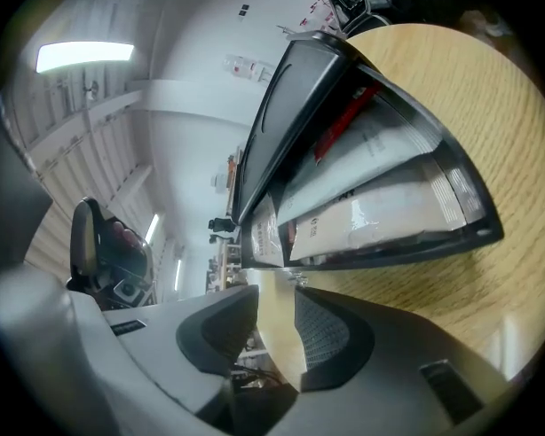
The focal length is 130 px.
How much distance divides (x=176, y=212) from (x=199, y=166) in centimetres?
205.6

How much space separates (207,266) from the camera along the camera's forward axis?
5260 mm

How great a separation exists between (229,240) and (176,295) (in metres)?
3.24

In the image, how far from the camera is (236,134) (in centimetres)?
287.0

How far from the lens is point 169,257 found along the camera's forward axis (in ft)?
14.86

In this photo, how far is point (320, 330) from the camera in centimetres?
6.8

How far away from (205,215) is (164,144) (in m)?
2.62

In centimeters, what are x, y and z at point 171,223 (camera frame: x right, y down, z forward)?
(-386.0, 20.7, 446.3)

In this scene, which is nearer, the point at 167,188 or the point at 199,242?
the point at 167,188

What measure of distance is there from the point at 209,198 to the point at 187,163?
1.29 meters

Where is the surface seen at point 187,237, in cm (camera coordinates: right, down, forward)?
(-359.9, 83.6, 513.6)

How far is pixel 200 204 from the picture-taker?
4113mm

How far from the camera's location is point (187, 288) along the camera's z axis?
15.272 ft

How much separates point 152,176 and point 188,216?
181.8cm

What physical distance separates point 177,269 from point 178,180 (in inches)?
146.66

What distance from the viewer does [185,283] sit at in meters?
4.70

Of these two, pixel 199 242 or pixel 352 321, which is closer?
pixel 352 321

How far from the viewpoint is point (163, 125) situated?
229.2cm

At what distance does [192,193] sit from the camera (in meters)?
3.78

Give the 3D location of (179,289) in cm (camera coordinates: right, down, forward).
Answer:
(-384.1, 293.3, 451.7)

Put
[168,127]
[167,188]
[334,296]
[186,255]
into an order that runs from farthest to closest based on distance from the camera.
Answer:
[186,255], [167,188], [168,127], [334,296]

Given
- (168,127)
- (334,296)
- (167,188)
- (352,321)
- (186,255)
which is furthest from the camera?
(186,255)

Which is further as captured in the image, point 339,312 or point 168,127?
point 168,127
